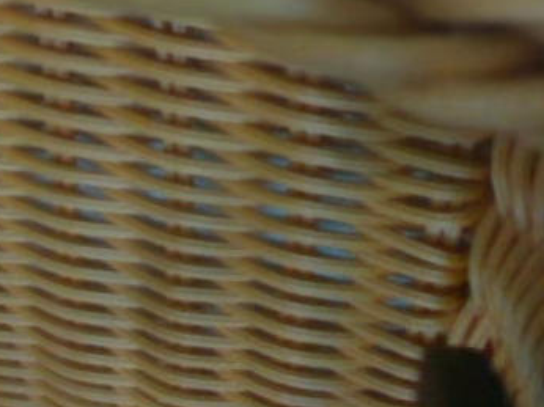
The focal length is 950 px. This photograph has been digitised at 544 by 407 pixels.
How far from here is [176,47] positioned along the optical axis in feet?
0.523

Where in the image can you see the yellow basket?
(93,234)

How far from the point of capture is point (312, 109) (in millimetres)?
158

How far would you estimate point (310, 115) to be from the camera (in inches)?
6.26

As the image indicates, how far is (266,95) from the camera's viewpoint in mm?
159

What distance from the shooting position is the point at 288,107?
0.521 ft

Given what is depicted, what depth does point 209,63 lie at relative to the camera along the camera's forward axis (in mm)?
159
